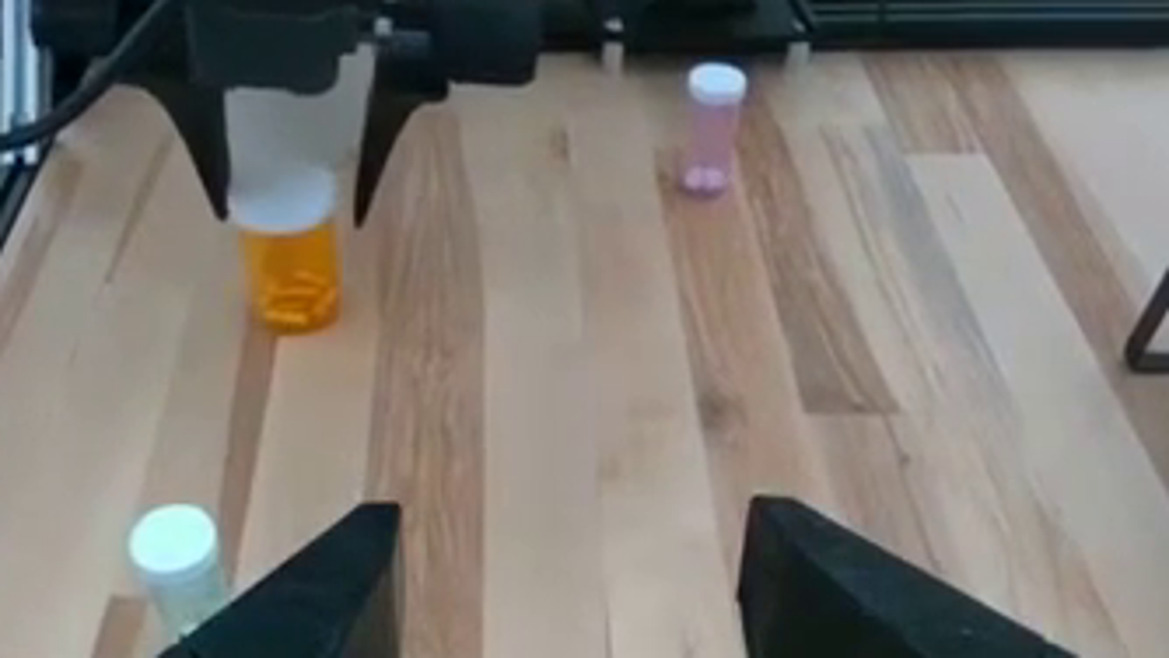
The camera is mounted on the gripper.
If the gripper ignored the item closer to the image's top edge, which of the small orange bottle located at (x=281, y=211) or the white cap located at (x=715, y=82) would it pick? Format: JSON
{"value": "the small orange bottle"}

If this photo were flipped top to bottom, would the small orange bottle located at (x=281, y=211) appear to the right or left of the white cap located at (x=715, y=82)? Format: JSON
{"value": "left"}

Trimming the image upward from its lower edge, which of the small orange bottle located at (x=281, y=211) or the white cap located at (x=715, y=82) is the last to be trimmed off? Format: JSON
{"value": "the white cap"}

